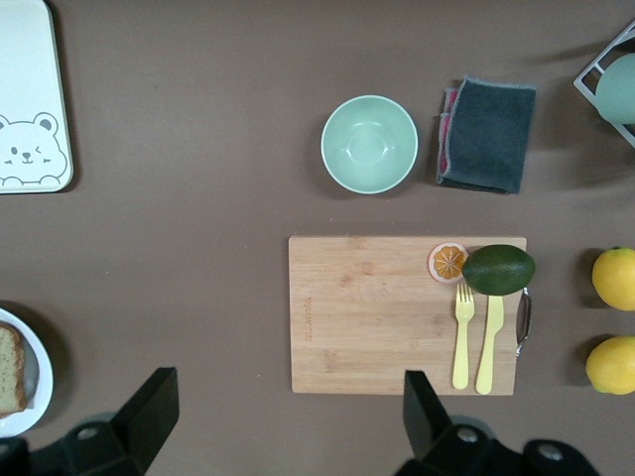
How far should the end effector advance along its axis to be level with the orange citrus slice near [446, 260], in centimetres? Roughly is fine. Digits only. 37
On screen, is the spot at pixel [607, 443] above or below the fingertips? below
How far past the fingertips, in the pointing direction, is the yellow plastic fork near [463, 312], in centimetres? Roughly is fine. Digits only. 36
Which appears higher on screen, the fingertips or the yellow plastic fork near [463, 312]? the yellow plastic fork near [463, 312]
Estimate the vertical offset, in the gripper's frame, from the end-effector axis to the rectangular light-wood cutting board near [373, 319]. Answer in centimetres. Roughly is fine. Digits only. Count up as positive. -10
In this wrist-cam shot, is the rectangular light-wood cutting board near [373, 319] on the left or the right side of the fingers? right
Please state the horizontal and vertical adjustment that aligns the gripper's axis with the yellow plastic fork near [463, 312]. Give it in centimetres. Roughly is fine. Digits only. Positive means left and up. (-22, -9)
